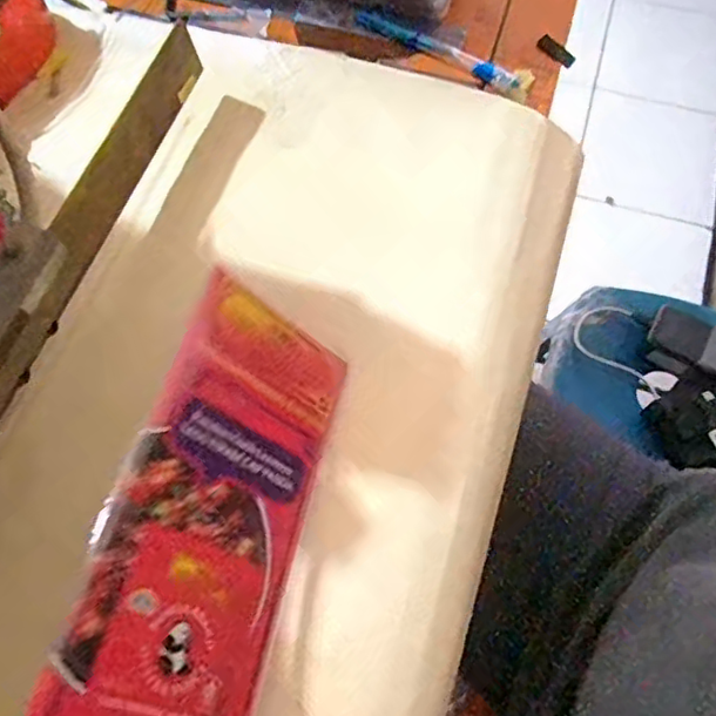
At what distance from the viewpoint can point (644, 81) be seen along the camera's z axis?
162.3cm

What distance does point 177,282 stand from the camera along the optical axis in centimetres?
46.7

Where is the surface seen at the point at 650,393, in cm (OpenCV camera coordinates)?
(32.2, 3.9, 75.2)

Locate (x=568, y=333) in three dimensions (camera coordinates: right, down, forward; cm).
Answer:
(24.1, -2.8, 78.3)

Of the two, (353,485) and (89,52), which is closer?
(353,485)

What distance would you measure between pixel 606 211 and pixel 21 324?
4.232 ft

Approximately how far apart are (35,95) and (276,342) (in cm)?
30.1

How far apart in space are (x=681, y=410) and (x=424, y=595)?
0.503 metres

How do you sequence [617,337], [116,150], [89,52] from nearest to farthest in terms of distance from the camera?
[116,150] → [89,52] → [617,337]

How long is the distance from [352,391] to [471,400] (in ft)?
0.223

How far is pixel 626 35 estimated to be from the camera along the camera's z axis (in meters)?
1.595

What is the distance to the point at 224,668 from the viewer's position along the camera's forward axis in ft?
1.019

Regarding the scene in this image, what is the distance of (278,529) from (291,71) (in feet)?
1.056

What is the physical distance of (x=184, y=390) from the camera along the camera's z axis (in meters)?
0.319

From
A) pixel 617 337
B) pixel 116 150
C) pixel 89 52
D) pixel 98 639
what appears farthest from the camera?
pixel 617 337

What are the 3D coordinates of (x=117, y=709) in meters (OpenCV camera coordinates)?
(-0.093, 0.136, 0.274)

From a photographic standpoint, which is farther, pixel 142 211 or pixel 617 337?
pixel 617 337

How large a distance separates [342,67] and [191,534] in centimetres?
34.0

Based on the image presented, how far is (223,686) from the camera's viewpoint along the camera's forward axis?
30.8 cm

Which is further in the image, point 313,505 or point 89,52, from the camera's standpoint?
point 89,52

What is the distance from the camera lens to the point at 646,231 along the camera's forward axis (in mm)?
1367

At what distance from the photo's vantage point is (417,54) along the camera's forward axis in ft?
1.603

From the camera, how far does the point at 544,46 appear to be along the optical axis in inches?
19.79
